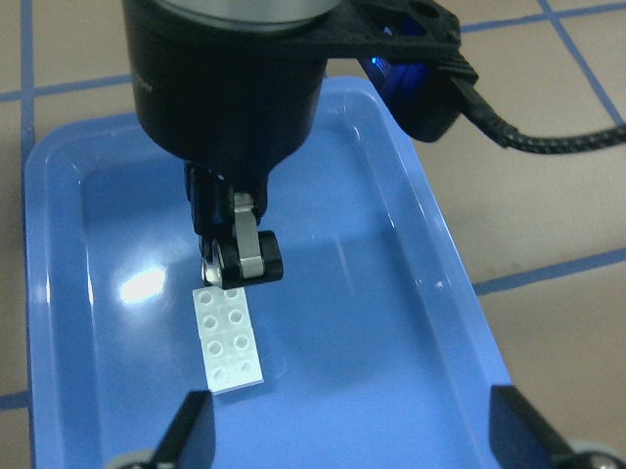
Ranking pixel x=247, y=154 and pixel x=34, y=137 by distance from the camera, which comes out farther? Pixel x=34, y=137
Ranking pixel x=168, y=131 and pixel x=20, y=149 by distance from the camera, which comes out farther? Pixel x=20, y=149
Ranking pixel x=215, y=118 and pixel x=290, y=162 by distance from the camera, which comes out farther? Pixel x=290, y=162
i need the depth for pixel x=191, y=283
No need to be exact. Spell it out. Twelve inches
